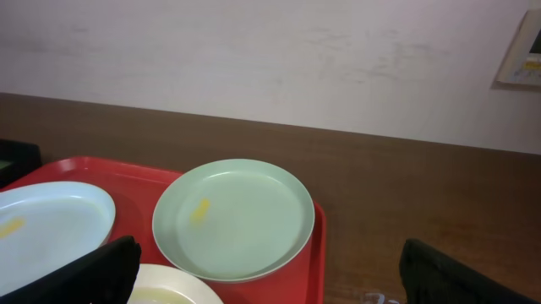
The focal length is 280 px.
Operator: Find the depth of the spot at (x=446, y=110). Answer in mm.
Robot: approx. 556 millimeters
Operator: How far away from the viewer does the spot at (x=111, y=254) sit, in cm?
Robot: approx. 7.9 centimeters
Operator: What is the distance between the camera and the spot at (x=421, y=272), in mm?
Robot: approx. 82 millimeters
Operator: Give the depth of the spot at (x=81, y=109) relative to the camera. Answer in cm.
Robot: approx. 64.3 centimeters
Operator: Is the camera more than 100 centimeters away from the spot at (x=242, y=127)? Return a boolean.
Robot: false
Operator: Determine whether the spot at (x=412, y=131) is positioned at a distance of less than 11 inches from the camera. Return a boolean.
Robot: false
